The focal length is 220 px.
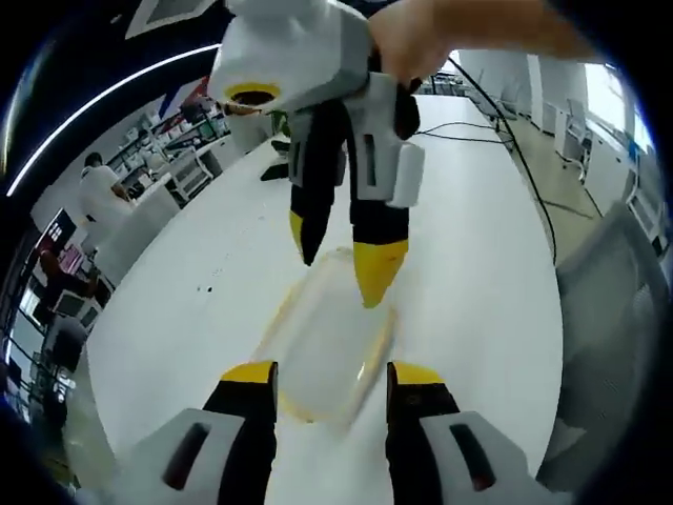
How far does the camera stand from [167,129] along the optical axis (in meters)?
3.576

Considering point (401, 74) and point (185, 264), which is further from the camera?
point (185, 264)

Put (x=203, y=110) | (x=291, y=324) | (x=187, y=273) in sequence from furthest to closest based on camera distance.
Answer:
(x=203, y=110) → (x=187, y=273) → (x=291, y=324)

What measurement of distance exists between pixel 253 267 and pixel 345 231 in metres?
0.179

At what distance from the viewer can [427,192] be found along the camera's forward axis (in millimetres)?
412

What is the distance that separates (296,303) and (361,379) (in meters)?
0.144

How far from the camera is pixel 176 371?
275mm

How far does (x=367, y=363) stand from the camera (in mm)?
232

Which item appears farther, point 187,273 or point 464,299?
point 187,273

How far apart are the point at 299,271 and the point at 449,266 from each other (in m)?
0.230

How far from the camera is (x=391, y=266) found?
120 millimetres

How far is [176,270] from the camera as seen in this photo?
1.563 ft

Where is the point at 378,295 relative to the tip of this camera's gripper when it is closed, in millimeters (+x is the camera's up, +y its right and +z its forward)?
(30, 29, 6)

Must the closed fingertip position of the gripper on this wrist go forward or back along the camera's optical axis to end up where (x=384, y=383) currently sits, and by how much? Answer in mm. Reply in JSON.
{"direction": "forward", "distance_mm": 87}

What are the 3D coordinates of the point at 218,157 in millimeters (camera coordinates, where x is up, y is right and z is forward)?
(1462, -1627, 2617)

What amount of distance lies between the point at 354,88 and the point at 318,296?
26.9cm

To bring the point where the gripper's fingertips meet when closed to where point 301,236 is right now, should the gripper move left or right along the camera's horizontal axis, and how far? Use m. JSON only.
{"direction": "left", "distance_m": 0.022}

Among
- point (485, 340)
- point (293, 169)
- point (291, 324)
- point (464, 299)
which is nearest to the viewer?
point (293, 169)

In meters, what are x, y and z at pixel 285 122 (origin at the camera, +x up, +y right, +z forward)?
(0.452, -0.156, 0.620)

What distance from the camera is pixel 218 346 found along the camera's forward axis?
294 millimetres

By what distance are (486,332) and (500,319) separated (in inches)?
1.11

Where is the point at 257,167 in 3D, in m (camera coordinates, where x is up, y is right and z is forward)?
(0.372, -0.305, 0.805)

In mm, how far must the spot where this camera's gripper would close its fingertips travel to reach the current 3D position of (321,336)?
154

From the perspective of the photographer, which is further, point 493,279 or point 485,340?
point 493,279

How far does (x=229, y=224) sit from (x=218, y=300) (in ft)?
0.824

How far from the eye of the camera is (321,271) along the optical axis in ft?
1.124

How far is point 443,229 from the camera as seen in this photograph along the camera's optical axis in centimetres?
33.4
